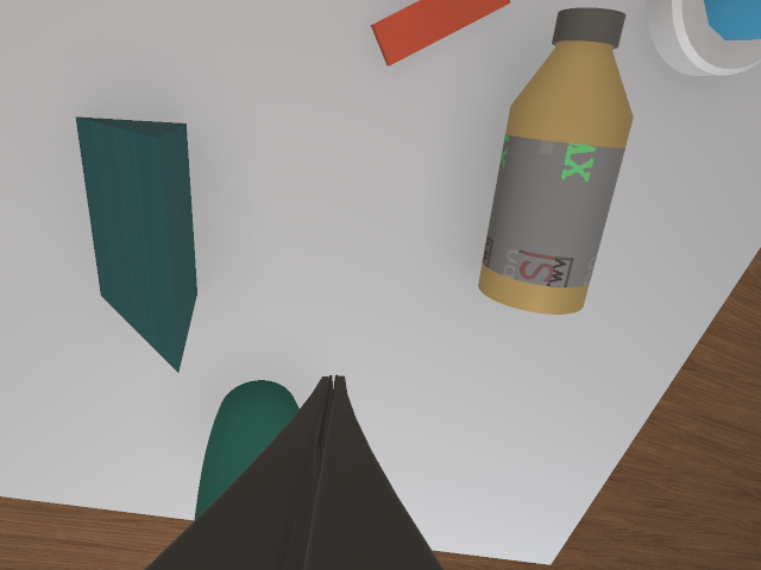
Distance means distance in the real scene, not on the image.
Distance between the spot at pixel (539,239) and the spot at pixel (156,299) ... 17.3 cm
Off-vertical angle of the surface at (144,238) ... 30 deg
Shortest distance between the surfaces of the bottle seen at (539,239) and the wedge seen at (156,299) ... 15.1 cm
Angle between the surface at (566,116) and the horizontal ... 37 deg
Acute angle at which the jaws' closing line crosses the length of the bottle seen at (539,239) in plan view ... 84 deg
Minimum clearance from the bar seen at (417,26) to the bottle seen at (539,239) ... 2.3 cm
